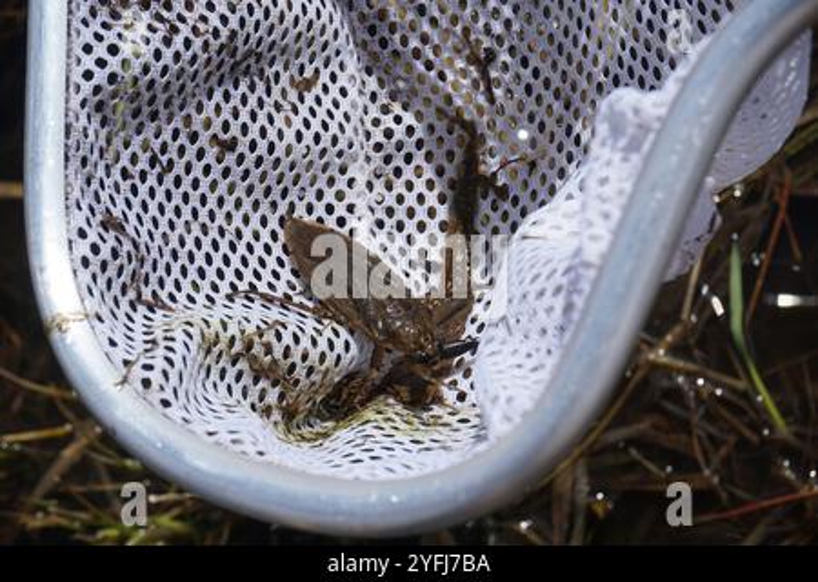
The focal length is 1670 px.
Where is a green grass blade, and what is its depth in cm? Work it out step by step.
Pixel: (742, 342)
Edge pixels: (733, 242), (782, 433)
Span in the image = √((782 - 733)² + (433 - 242)²) = 197 px
Physical span ≈ 7.0 cm
Depth = focal length · physical span / span in the image = 1670 · 7.0 / 197 = 59.3 cm
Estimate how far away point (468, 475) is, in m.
0.378
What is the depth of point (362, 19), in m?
0.502
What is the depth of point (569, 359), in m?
0.373
